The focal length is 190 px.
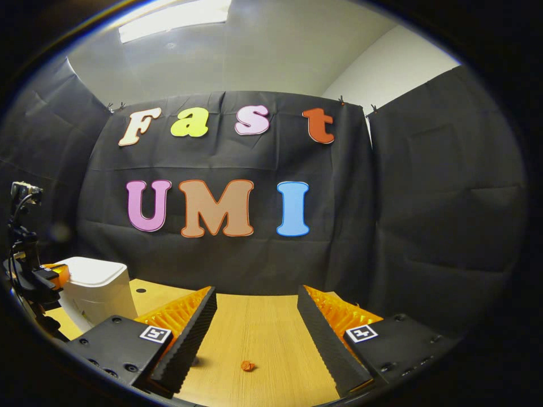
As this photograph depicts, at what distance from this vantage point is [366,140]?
3.682 ft

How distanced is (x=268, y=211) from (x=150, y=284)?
0.805 m

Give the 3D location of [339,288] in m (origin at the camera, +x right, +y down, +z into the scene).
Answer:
(0.392, 0.520, 0.890)

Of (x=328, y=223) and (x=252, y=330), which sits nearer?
(x=252, y=330)

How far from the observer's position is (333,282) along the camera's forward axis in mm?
892

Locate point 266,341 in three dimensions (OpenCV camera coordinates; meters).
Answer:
(0.000, 0.485, 0.432)

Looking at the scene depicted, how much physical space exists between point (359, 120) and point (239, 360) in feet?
5.382

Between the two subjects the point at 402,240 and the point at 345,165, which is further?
the point at 345,165

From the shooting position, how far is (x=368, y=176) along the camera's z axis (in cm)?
105.3

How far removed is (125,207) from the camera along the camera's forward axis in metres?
0.836

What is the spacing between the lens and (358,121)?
3.806 ft

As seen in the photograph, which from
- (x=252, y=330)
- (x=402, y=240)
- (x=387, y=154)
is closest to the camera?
(x=252, y=330)

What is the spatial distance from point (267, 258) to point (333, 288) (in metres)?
0.430

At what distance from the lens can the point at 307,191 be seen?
975 mm

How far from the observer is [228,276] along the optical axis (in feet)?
2.760

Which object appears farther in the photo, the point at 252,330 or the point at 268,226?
the point at 268,226

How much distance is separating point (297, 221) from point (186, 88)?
2.750 meters

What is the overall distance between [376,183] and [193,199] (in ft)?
3.586

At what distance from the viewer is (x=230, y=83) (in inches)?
86.54

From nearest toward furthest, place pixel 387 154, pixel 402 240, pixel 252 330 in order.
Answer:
pixel 252 330 < pixel 402 240 < pixel 387 154

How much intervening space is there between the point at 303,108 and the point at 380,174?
705 millimetres

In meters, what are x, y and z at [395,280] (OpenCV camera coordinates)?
(0.677, 0.434, 0.752)

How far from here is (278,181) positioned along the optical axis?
3.164ft
